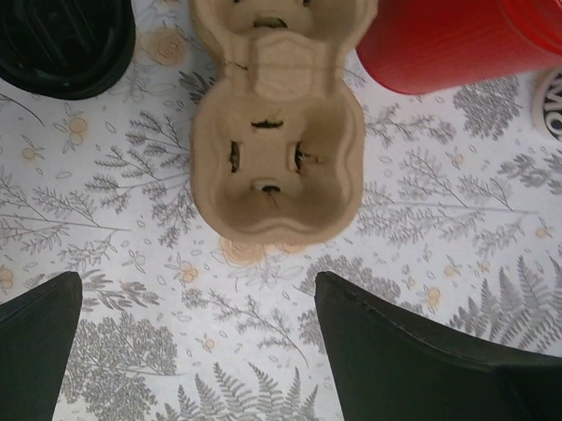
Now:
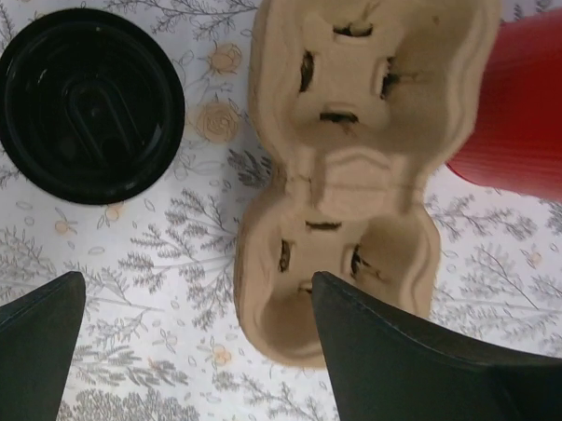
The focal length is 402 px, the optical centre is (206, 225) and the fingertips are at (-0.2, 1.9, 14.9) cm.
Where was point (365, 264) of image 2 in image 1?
[306, 156]
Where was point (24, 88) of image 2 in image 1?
out of view
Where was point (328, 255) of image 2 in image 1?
[274, 153]
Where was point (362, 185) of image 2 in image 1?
[290, 64]
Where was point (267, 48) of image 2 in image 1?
out of view
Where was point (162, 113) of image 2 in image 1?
[114, 18]
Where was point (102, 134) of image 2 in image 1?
[60, 36]
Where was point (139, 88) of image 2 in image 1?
out of view
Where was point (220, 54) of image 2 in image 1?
out of view
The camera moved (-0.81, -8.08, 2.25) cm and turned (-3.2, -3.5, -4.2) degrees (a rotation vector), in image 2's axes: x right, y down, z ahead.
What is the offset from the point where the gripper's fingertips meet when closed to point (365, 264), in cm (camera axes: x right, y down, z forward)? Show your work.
Same point in image 1: (306, 156)
Lens distortion: small
Without the rotation = (306, 156) rotated by (3.2, 3.5, 4.2) degrees = (340, 140)
Shift in y = 140 - 264 = -124 px
Pixels from centre = 140 - 225 = -85 px
Depth = (focal length * move down - pixels from centre * move ahead) / shift = (402 * (-8.08) - (-85) * 2.25) / (-124) = (-3248.16 - (-191.25)) / (-124) = -3056.91 / (-124) = 24.7 cm
Right of the camera: about 9.9 cm
Down from the camera: about 2.5 cm
From the fingertips = (right, down, depth) - fingertips = (9.9, 2.5, 24.7) - (-0.2, 1.9, 14.9) = (10.1, 0.6, 9.8) cm
Between the fingers? no
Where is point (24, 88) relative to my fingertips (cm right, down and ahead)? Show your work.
Same point in image 1: out of view, so can't triangulate
Depth: about 18.5 cm
Right of the camera = (x - centre x) * depth / focal length = (24 - 206) * 18.5 / 402 = -8.4 cm
Down from the camera = (y - centre y) * depth / focal length = (88 - 225) * 18.5 / 402 = -6.3 cm
From the fingertips = (right, down, depth) - fingertips = (-8.4, -6.3, 18.5) - (-0.2, 1.9, 14.9) = (-8.2, -8.2, 3.6) cm
Between the fingers? no
